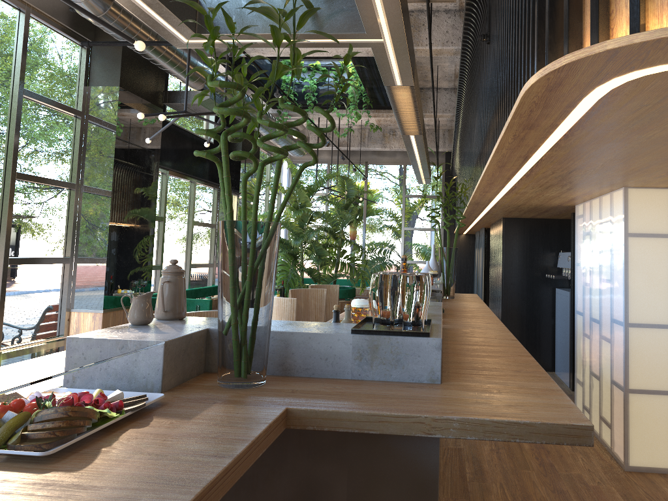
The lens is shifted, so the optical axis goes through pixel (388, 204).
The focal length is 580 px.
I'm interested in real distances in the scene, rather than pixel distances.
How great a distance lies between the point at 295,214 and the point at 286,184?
4.35m

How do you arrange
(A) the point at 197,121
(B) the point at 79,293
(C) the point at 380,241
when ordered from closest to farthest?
(B) the point at 79,293
(A) the point at 197,121
(C) the point at 380,241

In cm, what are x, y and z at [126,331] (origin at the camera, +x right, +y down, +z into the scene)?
(-87, 42, 191)

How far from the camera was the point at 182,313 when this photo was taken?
2.25 metres

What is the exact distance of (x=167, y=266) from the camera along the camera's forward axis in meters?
2.26

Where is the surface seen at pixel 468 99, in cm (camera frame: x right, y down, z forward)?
(93, -123, 682)

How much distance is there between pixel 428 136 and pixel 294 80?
13.1 feet

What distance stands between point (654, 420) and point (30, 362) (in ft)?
13.3

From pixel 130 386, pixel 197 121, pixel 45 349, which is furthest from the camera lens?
pixel 197 121

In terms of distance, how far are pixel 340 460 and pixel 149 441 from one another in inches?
33.2

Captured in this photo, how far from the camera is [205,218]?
1003 centimetres

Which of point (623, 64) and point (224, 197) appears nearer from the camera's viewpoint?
point (623, 64)

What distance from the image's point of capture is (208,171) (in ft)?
32.0

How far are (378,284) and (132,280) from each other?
574 cm

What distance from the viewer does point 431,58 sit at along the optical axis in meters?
5.34

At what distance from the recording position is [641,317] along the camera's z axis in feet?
13.7

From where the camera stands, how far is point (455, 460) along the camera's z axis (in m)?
4.22

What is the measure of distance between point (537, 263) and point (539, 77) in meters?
6.32

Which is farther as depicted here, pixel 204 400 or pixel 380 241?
pixel 380 241

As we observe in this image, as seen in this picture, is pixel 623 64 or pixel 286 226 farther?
pixel 286 226

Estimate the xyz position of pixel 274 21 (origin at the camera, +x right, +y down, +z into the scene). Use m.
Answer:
(-0.40, -0.64, 2.03)

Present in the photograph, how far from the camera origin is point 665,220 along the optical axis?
4.23m

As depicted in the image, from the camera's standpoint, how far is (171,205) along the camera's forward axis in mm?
8774
